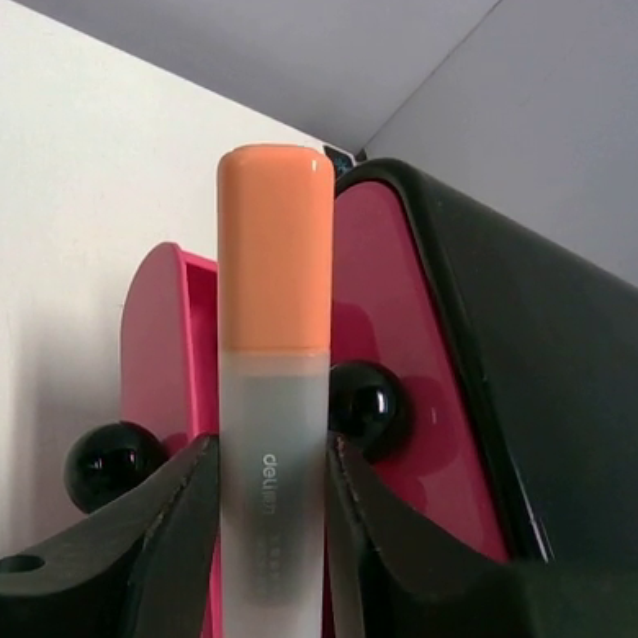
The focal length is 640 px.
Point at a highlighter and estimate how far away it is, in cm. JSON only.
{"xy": [274, 188], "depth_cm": 12.5}
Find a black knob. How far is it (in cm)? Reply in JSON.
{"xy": [113, 458], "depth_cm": 18.7}
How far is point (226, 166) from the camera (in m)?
0.125
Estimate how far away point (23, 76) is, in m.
0.390
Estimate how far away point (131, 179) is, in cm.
40.4
